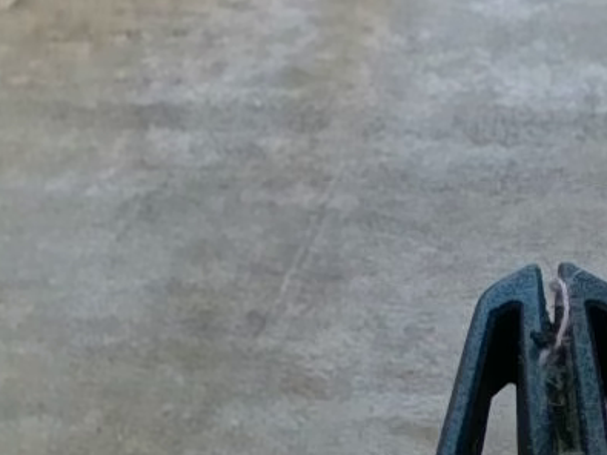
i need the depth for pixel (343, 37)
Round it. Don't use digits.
One hundred seventeen centimetres.

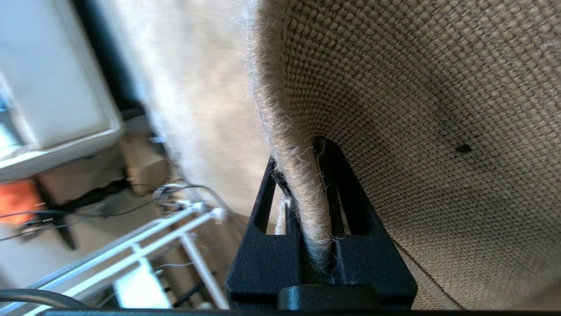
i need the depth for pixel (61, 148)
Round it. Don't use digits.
One hundred fifteen centimetres.

